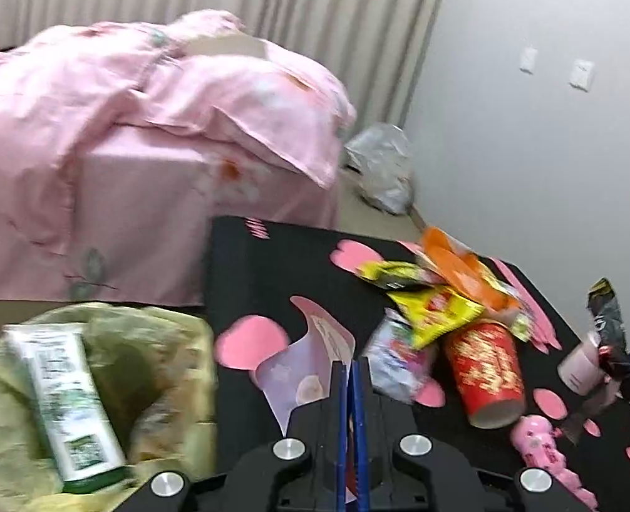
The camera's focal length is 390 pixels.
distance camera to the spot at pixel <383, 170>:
186.3 centimetres
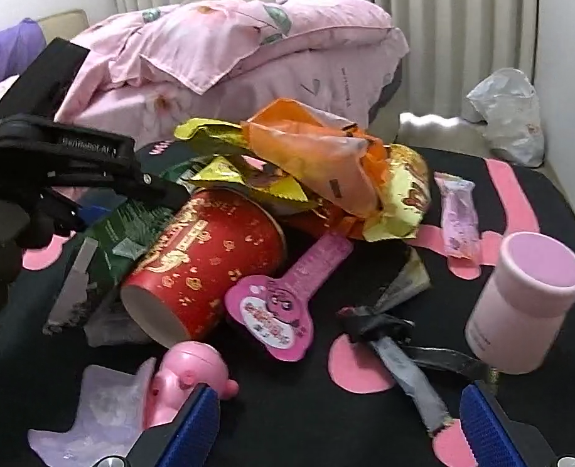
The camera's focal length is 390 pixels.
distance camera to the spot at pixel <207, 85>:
44.7 centimetres
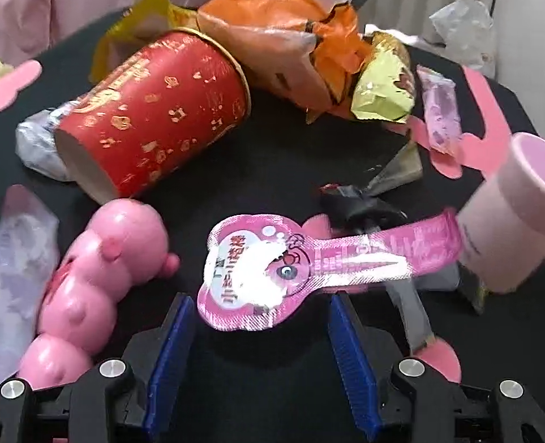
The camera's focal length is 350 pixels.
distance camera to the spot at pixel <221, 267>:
12.5 centimetres
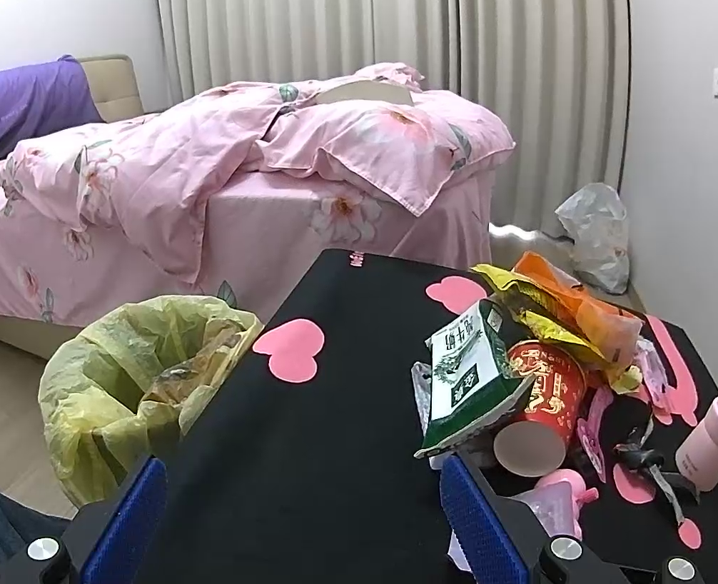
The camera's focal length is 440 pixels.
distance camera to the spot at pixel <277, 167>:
65.8 centimetres
